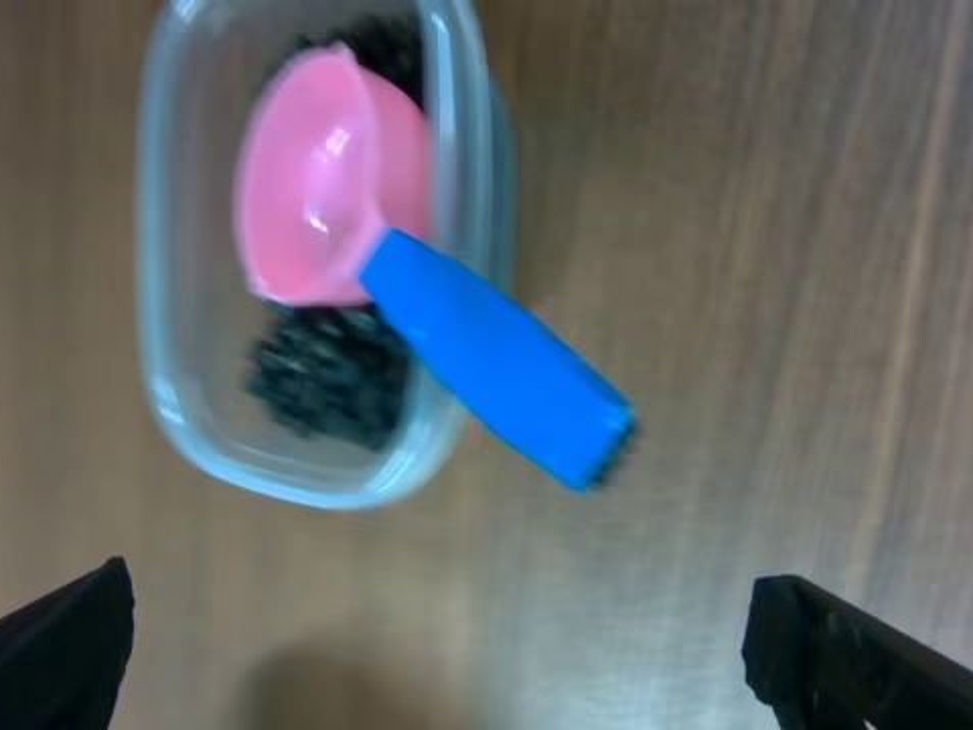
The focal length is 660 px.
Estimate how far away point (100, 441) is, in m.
0.367
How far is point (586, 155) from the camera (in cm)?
21.8
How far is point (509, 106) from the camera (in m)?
0.229
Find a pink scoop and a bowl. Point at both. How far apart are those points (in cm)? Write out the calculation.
Pink scoop: at (331, 173), depth ≈ 19.5 cm
Bowl: at (223, 39), depth ≈ 20.9 cm
Offset in the image plane ≈ 6.0 cm
Depth offset = 20.9 − 19.5 = 1.4 cm
Total distance = √(offset in the image plane² + depth offset²) = √(6.0² + 1.4²) = 6.2 cm
